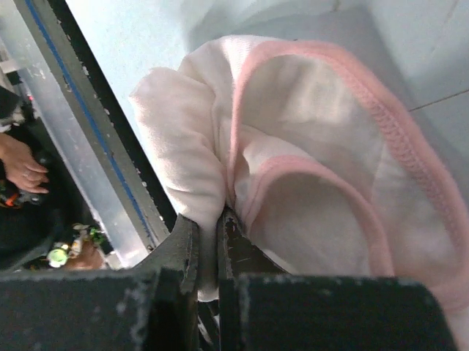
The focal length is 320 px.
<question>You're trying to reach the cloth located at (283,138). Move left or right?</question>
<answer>right</answer>
